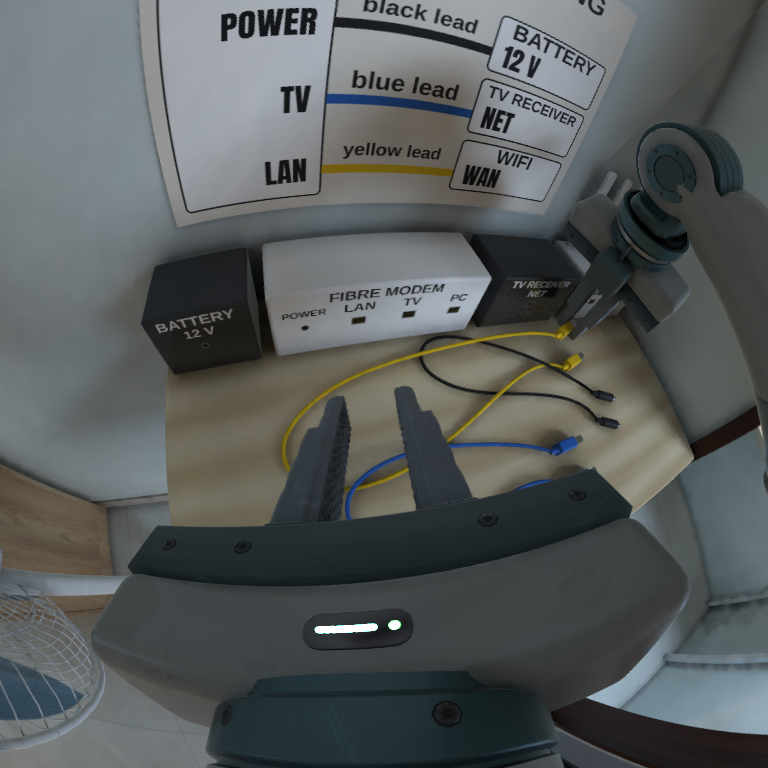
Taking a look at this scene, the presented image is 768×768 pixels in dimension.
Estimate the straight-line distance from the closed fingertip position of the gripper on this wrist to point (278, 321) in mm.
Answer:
133

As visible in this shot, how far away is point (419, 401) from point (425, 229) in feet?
0.634

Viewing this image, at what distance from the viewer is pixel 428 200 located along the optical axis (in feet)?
0.990

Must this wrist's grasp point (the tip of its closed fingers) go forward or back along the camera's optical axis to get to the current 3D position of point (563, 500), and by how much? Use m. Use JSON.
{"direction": "back", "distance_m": 0.141}

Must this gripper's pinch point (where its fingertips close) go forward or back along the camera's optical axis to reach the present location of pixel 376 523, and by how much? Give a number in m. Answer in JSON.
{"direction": "back", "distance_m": 0.135}

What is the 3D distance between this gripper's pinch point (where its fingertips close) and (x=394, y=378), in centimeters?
13.0

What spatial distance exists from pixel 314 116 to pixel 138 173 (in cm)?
15.5

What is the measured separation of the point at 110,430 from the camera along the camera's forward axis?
0.489 metres

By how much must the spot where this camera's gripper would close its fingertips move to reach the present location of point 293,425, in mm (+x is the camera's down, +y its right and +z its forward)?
(22, -75, 82)

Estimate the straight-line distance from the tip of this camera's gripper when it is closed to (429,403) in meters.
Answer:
0.130

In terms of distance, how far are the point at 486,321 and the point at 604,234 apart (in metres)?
0.181

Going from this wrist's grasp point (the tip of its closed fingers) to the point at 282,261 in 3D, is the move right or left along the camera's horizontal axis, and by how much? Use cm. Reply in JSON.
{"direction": "left", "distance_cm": 8.5}

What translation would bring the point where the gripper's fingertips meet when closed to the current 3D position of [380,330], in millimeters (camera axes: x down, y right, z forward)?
(-71, 4, 129)

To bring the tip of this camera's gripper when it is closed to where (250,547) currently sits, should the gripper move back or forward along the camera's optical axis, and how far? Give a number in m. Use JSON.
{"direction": "back", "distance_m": 0.140}

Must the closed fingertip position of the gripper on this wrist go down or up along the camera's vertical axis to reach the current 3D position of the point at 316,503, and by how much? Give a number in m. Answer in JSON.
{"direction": "down", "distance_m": 0.023}

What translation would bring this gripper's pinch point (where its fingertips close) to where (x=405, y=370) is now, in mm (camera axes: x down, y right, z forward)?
(-30, 30, 134)

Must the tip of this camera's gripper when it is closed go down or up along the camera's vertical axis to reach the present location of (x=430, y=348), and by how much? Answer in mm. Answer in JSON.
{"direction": "up", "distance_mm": 55}

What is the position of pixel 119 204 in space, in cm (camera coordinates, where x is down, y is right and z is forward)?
(-16.0, -23.5, 19.2)

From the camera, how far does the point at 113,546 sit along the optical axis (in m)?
0.826

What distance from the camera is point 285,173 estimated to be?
23.5 cm
